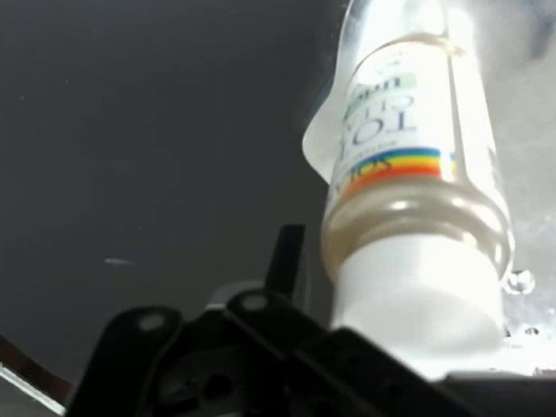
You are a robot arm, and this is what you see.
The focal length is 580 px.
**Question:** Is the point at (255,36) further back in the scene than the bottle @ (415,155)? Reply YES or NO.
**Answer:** YES

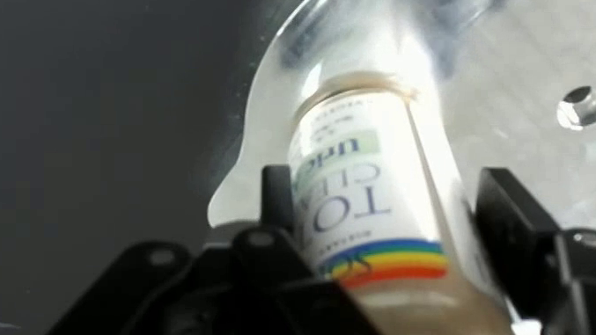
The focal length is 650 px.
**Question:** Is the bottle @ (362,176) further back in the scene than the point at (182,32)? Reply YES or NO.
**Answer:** NO

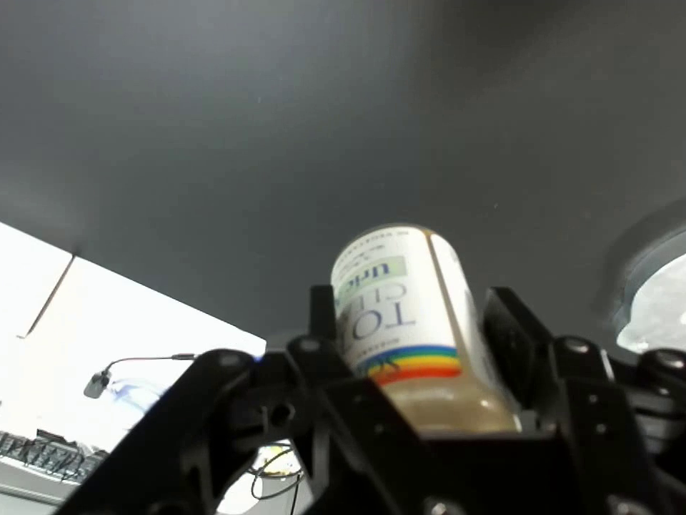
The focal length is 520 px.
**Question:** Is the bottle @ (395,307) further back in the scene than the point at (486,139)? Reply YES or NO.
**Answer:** NO

